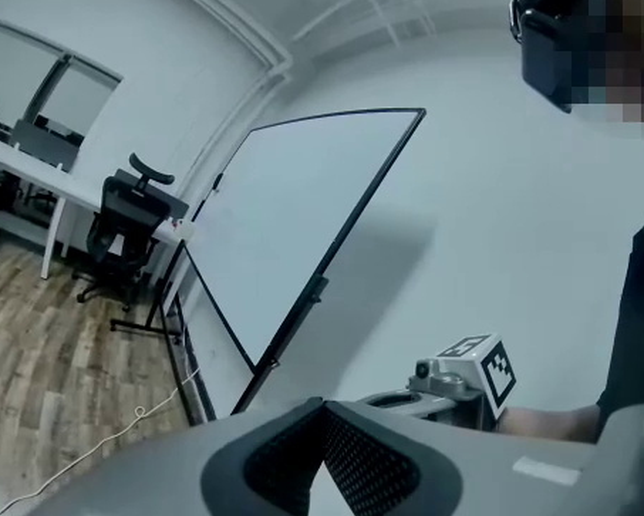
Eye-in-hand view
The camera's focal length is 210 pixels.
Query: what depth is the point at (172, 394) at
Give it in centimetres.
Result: 105.4 cm
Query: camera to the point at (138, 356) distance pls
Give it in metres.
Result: 1.180 m
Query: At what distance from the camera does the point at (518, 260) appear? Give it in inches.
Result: 21.3 in
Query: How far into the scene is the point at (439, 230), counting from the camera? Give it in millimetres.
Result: 743 mm
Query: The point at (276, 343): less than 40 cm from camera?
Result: nope
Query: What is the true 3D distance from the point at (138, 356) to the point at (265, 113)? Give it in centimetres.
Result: 294.6 cm
